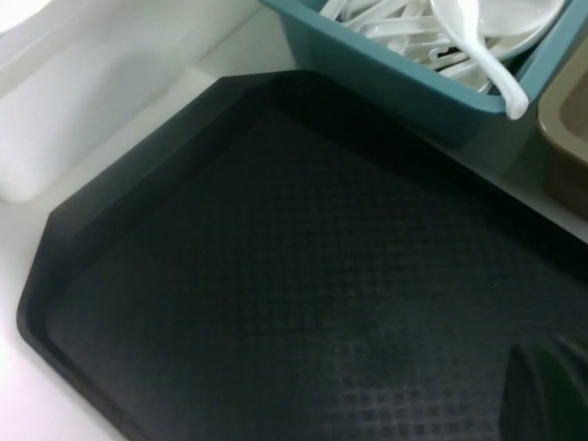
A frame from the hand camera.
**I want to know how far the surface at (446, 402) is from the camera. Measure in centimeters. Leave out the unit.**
40.0

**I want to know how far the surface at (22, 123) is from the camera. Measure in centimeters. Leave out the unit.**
42.1

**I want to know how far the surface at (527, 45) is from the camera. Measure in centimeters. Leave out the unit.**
49.6

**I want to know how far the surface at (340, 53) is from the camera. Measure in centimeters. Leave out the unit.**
47.0

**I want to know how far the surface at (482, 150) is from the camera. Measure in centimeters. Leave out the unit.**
50.7

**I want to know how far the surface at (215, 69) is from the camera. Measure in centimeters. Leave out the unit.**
54.7

